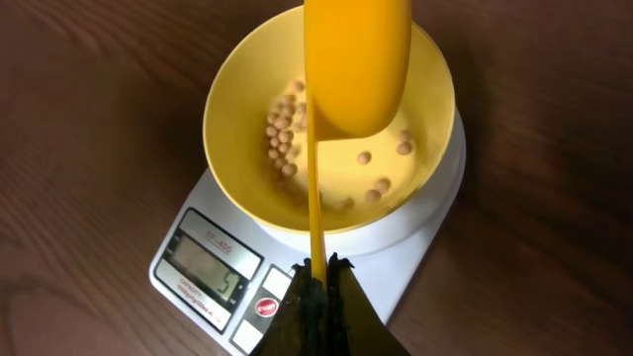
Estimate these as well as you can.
Looking at the picture, is the bowl at pixel (262, 65) down or up from the scale at pixel (225, 258)? Just say which. -> up
Judging by the image, which way, down or up, should the scoop at pixel (357, 35) go to reach the display at pixel (192, 257)? -> down
Look at the scoop at pixel (357, 35). Is the display at pixel (192, 257) farther from the camera than that, or closer? -> farther
